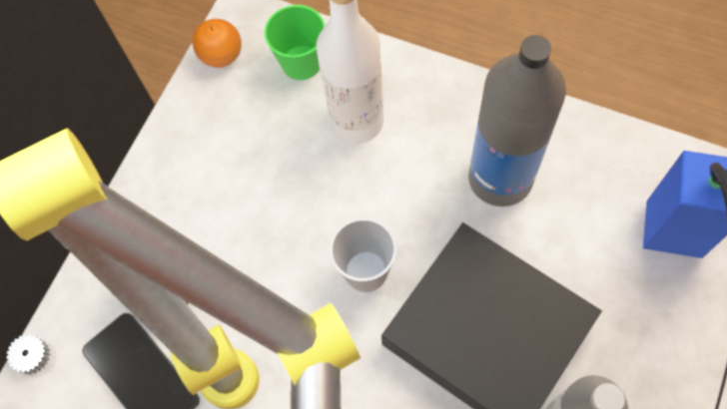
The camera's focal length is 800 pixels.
<question>Given 0.6 m, is the gear at (x=28, y=354) nearer the camera than that?
(A) No
(B) Yes</question>
<answer>(A) No</answer>
<question>Given 0.35 m, is the bottle at (x=515, y=123) nearer the camera than that?
(A) Yes
(B) No</question>
<answer>(B) No</answer>
<question>Given 2 m, is the cup at (x=363, y=253) nearer the camera than that?
(A) Yes
(B) No</question>
<answer>(A) Yes</answer>
<question>Given 1 m, is pixel (x=47, y=195) nearer the camera than that?
(A) Yes
(B) No</question>
<answer>(A) Yes</answer>
<question>Given 0.49 m, is pixel (x=390, y=155) nearer the camera than that?
(A) Yes
(B) No</question>
<answer>(B) No</answer>
<question>Given 0.7 m, is pixel (x=276, y=36) nearer the camera than that?
(A) No
(B) Yes</question>
<answer>(A) No</answer>
<question>Tell me the distance between the bottle at (x=515, y=123) and the cup at (x=363, y=253).
(A) 0.582 m
(B) 0.293 m</question>
<answer>(B) 0.293 m</answer>
